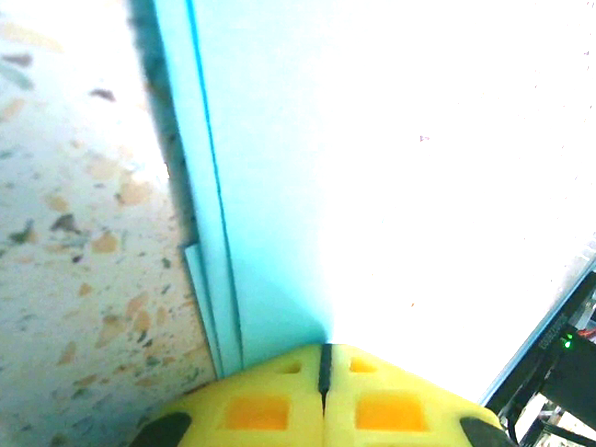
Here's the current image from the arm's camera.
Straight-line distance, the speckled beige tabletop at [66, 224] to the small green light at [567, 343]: 41.1 cm.
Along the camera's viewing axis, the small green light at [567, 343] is 35.2 cm out.
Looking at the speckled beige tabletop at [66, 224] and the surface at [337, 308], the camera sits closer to the speckled beige tabletop at [66, 224].
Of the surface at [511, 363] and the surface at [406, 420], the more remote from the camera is the surface at [511, 363].
